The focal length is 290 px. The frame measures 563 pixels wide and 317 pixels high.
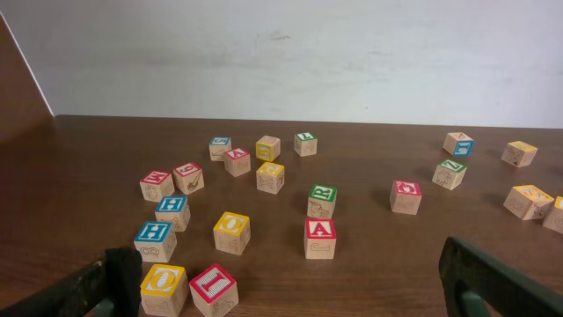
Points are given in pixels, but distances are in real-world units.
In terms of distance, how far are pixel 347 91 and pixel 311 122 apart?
0.099 metres

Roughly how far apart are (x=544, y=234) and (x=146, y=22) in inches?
27.56

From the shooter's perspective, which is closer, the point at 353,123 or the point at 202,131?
the point at 202,131

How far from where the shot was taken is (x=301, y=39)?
54.1cm

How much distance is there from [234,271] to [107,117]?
1.750 ft

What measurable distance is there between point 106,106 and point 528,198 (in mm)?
774

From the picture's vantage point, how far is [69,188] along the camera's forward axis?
407 mm

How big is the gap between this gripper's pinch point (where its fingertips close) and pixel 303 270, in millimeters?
213

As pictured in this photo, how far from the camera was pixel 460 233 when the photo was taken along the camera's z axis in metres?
0.337

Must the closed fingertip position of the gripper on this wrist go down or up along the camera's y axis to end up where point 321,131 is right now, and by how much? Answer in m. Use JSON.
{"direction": "up", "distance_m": 0.089}

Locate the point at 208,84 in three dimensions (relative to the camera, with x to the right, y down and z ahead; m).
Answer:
(-0.152, -0.155, 0.598)

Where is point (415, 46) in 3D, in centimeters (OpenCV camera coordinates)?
(25.3, -21.3, 53.5)

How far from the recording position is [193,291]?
243 mm

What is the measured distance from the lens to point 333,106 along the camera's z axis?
60.6 cm

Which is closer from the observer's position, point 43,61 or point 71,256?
point 71,256

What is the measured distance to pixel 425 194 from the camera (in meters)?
0.403

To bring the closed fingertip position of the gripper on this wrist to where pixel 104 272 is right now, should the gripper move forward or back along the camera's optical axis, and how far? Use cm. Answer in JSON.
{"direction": "back", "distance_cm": 1.9}

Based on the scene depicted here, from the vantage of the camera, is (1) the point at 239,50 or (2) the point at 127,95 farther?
(2) the point at 127,95

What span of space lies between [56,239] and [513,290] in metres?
0.410

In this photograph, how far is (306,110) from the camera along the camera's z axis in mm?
614

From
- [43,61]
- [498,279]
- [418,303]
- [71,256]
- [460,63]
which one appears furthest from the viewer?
[43,61]

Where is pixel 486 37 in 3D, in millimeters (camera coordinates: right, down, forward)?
(376, -223, 519)

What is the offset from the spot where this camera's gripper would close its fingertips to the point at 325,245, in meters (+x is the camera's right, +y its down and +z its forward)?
(0.046, 0.055, 0.198)

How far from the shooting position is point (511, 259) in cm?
30.5

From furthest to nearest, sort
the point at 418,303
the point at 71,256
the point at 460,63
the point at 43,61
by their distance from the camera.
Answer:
the point at 43,61 → the point at 460,63 → the point at 71,256 → the point at 418,303

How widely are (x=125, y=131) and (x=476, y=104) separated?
28.38 inches

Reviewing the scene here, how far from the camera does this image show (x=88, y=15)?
1.774 ft
